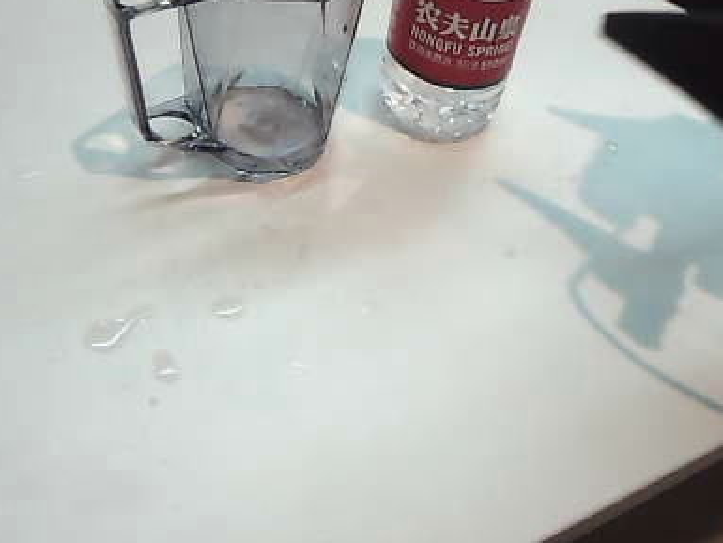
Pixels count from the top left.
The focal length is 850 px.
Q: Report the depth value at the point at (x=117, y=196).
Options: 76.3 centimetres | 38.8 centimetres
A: 38.8 centimetres
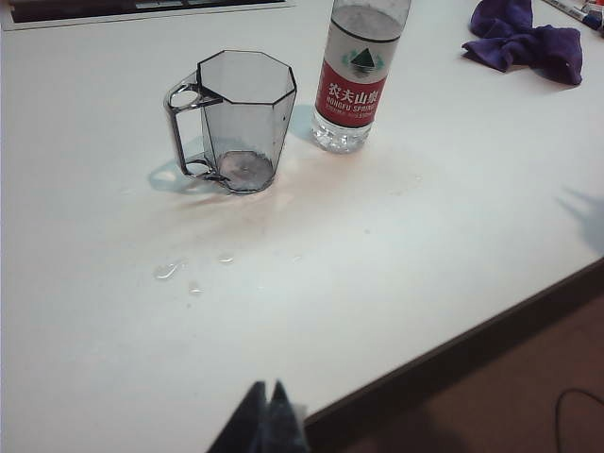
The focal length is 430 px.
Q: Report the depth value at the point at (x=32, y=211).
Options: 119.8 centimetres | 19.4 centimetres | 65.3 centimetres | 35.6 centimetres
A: 35.6 centimetres
